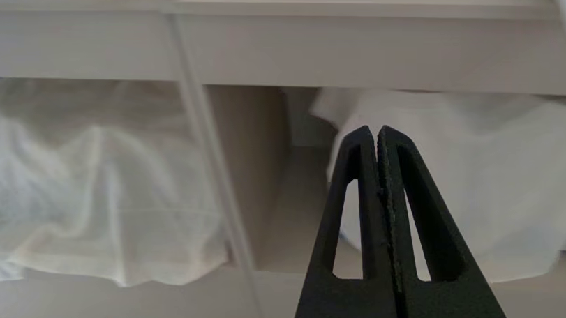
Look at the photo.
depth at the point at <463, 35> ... 436 millimeters
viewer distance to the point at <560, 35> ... 414 millimeters
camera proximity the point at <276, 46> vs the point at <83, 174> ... the point at <276, 46>
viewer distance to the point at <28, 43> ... 563 millimeters
